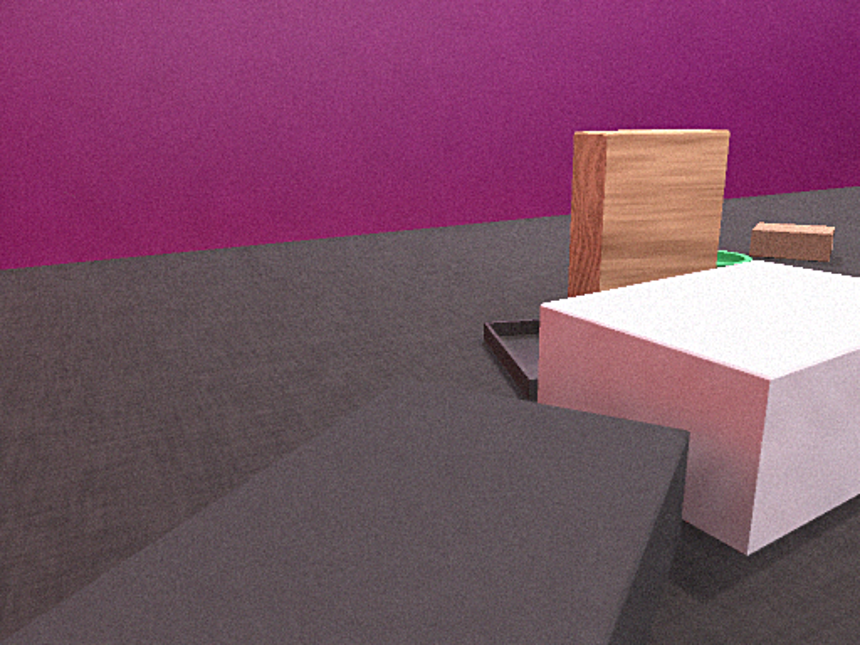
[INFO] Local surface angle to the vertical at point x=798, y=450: 0 degrees
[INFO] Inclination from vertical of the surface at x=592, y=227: 0 degrees
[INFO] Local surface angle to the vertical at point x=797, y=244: 0 degrees
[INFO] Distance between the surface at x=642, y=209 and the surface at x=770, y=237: 29.0 cm
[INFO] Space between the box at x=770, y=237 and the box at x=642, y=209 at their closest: 22.0 cm
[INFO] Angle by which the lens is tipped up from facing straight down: 73 degrees
